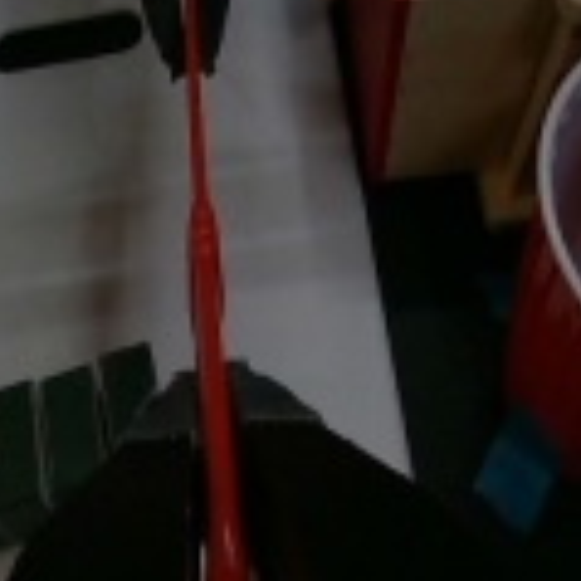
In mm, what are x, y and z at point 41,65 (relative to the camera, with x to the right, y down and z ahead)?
(-127, -86, 379)

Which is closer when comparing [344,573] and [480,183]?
[344,573]

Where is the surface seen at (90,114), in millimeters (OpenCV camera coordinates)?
(-99, -65, 370)

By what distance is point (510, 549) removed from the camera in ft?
1.00

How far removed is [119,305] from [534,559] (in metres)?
0.19

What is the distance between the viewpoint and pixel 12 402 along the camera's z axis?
0.27 metres

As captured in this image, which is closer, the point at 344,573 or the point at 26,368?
the point at 344,573

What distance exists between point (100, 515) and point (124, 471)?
1.0 cm

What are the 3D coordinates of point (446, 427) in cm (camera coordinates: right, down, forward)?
(6.2, 4.2, 32.2)

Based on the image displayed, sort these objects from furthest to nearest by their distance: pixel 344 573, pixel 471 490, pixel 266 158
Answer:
1. pixel 266 158
2. pixel 471 490
3. pixel 344 573

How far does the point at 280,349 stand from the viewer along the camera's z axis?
0.33 metres

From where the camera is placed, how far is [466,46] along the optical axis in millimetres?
294

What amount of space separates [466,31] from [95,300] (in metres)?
0.17

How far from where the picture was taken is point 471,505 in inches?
12.21

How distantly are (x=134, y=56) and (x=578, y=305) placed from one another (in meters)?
0.24

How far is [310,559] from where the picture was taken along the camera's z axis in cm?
8.3

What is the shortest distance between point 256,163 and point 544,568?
178 millimetres

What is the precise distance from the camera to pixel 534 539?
0.31 meters

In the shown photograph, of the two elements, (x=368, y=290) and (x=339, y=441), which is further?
(x=368, y=290)

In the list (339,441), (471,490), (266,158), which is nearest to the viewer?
(339,441)

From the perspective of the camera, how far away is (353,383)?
328 millimetres

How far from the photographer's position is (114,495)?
0.09 m

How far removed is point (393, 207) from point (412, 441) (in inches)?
3.30
